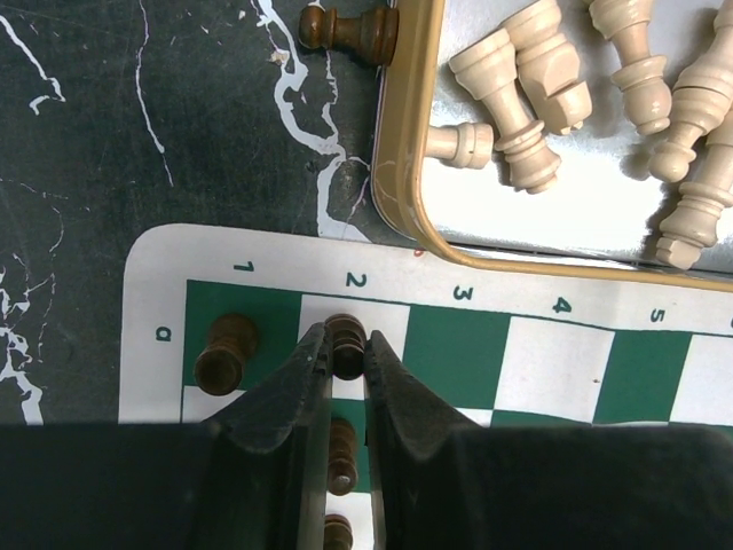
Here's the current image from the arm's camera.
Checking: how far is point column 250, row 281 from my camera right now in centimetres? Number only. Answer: 16.1
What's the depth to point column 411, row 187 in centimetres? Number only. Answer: 10.6
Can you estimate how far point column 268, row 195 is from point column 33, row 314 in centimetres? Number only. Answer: 8.5
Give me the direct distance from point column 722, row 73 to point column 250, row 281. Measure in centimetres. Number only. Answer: 15.8
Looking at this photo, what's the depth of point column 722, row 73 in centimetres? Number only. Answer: 15.0
